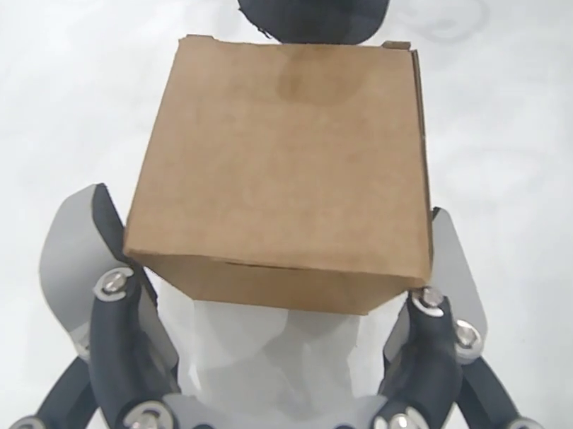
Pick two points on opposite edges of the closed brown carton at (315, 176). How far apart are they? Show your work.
Actual size ~ 8.0 cm
Edges: (140, 169), (428, 182)
Size in the image = sqrt((428 - 140)**2 + (182 - 169)**2) = 288 px
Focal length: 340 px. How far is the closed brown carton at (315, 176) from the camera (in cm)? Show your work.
Distance from the camera = focal length * actual size / size in the image = 340 * 8.0 / 288 = 9.4 cm
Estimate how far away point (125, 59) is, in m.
0.227
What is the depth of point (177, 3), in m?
0.251
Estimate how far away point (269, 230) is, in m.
0.082
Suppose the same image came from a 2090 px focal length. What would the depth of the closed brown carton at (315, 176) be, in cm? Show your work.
Distance from the camera = focal length * actual size / size in the image = 2090 * 8.0 / 288 = 58.1 cm
